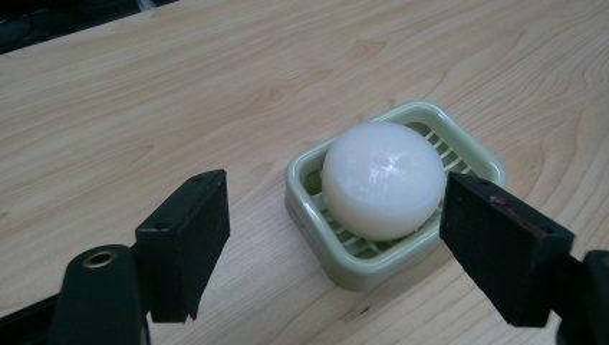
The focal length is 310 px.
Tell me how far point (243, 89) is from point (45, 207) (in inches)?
6.44

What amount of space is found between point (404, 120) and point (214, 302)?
0.17m

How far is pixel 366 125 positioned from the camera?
0.18 meters

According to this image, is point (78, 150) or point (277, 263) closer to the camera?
point (277, 263)

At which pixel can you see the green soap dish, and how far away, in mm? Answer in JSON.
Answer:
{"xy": [312, 209], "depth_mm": 173}

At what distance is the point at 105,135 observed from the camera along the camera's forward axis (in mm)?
237

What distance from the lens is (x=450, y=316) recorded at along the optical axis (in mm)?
175

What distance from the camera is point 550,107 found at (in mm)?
260

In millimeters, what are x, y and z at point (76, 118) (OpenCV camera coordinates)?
(-181, -43, 245)

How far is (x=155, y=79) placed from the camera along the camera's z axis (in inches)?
10.61

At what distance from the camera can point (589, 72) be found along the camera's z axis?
0.930 ft

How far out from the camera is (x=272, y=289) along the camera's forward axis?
18.2cm

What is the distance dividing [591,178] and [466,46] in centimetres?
15.7

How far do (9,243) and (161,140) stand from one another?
0.11 meters

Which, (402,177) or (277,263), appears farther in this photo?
(277,263)

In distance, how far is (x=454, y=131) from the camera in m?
0.21

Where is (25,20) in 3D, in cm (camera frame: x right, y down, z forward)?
(-102.9, -55.9, 114.3)

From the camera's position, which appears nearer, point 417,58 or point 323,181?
point 323,181
